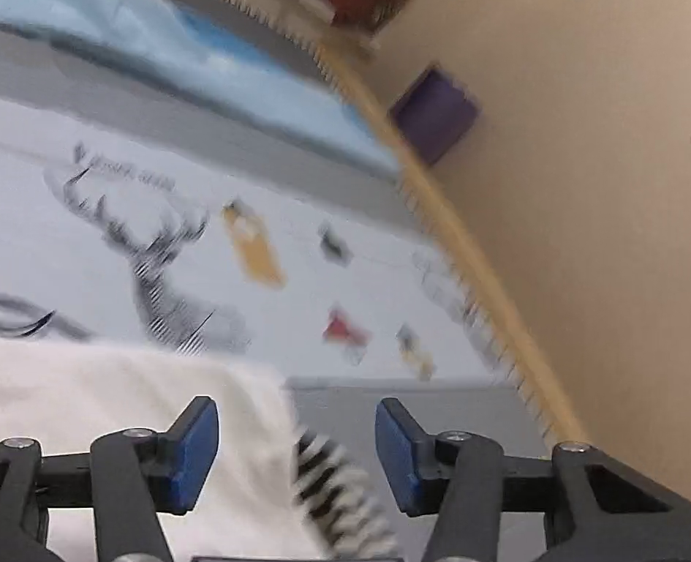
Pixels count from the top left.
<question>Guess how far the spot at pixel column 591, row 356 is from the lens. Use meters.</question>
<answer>1.17 meters</answer>
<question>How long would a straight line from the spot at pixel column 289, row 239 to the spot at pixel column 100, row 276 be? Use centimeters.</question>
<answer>30 centimeters</answer>
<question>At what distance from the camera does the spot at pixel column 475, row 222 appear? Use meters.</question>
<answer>1.44 meters</answer>
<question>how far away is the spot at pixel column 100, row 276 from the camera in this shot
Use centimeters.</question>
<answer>42 centimeters</answer>
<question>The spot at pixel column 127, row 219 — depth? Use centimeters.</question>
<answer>49 centimeters</answer>
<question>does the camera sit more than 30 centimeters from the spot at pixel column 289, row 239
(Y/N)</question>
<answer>Y</answer>
